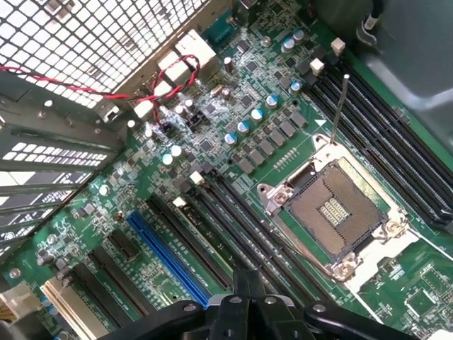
Which way should the camera pan to bring the square processor socket to the middle of the frame: right or left?
Right.
If the robot shifts sideways to the camera's left, does it go toward or away from the green motherboard seen at [409, 293]?
Away from.
Would the square processor socket be cut away before the middle if you cropped the photo bit by bit from its right side?
Yes.
